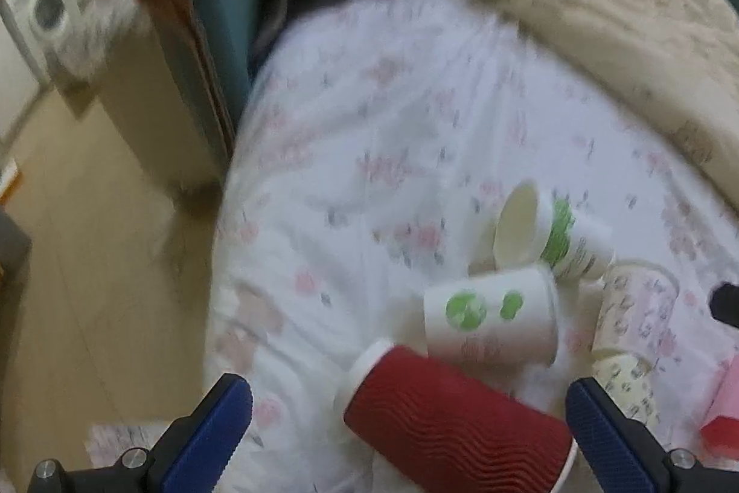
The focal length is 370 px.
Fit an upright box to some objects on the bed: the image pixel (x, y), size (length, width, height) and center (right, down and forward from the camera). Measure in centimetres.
1. white green paper cup: [508, 318], [7.7, 5.7, 6.3], [7.2, 5.1, 22.5] cm
2. white patterned paper cup: [640, 298], [7.1, 5.7, 6.3], [19.2, 5.4, 22.8] cm

